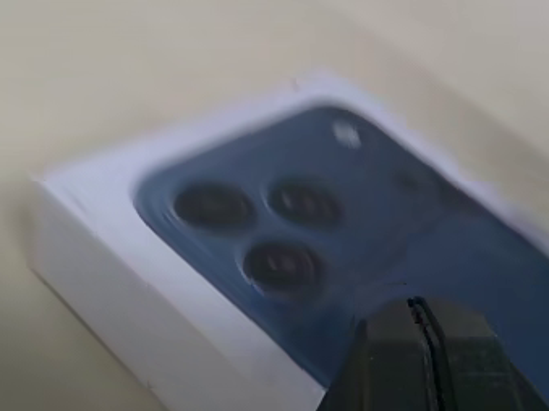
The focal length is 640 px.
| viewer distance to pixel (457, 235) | 0.15 m |
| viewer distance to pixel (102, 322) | 0.13 m |
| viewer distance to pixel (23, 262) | 0.14 m |
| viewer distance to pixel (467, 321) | 0.08 m |
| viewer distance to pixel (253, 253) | 0.12 m |
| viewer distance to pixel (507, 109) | 0.30 m |
